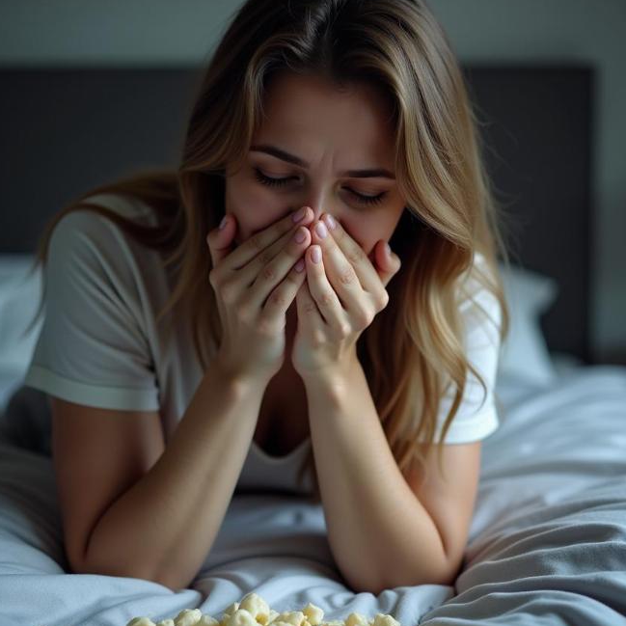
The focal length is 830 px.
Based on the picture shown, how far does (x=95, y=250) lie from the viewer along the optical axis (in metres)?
1.19

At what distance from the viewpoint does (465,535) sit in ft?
3.79

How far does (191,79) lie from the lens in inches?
118

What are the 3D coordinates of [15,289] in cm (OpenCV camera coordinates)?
(-89, -7, 248)

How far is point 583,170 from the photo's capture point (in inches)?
114

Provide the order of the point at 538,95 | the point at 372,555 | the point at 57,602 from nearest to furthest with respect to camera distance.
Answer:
the point at 57,602
the point at 372,555
the point at 538,95

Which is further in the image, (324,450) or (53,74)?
(53,74)

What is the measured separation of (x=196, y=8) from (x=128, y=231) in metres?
2.10

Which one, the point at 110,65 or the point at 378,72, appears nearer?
the point at 378,72

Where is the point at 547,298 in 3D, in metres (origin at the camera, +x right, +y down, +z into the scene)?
(0.79, -0.05, 2.78)

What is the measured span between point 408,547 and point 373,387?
0.99 feet

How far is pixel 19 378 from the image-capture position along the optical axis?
7.15 ft

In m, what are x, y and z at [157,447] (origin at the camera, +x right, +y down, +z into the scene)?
(-0.22, 0.19, 1.19)

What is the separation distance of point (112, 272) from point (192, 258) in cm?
12

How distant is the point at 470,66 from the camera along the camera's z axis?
2.97 m

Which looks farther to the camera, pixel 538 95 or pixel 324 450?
pixel 538 95

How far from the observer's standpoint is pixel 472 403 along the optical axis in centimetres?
123

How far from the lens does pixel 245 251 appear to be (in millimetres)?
1071

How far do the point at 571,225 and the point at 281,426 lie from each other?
1.93 metres

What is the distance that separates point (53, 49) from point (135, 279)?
2231 mm

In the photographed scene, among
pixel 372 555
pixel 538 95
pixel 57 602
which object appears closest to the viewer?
pixel 57 602

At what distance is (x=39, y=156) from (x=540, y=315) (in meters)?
1.91

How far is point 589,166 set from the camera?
9.53 feet
